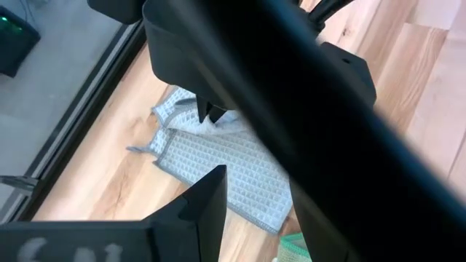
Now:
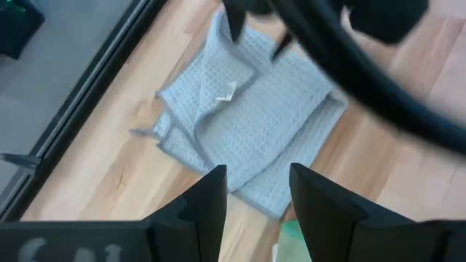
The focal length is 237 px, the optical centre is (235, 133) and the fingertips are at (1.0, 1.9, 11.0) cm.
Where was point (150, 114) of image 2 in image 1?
[146, 131]
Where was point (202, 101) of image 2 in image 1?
[197, 117]
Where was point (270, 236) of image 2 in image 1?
[269, 250]
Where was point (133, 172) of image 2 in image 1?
[131, 189]
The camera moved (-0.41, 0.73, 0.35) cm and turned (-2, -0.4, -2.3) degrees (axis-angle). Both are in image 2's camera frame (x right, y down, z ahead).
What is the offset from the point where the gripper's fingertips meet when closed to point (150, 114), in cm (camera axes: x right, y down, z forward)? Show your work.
Match in image 1: (146, 131)
Lens distortion: small
Without the rotation = (146, 131) rotated by (2, 0.4, 2.3) degrees = (148, 119)
Parallax in y = 119 - 114 = 5 px, too small to triangulate
Depth ~ 34.0 cm
Right of the camera = (x - centre x) * depth / focal length = (150 - 235) * 34.0 / 237 = -12.2 cm
Down from the camera = (y - centre y) * depth / focal length = (114 - 133) * 34.0 / 237 = -2.7 cm
Offset = (right, down, depth) - fingertips = (-12.2, -2.7, 34.0) - (1.0, 1.9, 11.0) = (-13.2, -4.6, 23.0) cm
Would closing now pinch that exact spot? no
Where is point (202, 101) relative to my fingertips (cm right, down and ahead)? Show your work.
Match in image 1: (197, 117)
Lens distortion: small
Without the rotation = (197, 117) rotated by (2, 0.4, 2.3) degrees = (199, 107)
Parallax in y = 107 - 101 = 6 px, too small to triangulate
Depth ~ 31.0 cm
Right of the camera = (x - centre x) * depth / focal length = (202 - 235) * 31.0 / 237 = -4.3 cm
Down from the camera = (y - centre y) * depth / focal length = (101 - 133) * 31.0 / 237 = -4.2 cm
Offset = (right, down, depth) - fingertips = (-4.3, -4.2, 31.0) - (1.0, 1.9, 11.0) = (-5.3, -6.1, 20.0) cm
Would closing now pinch that exact spot? no
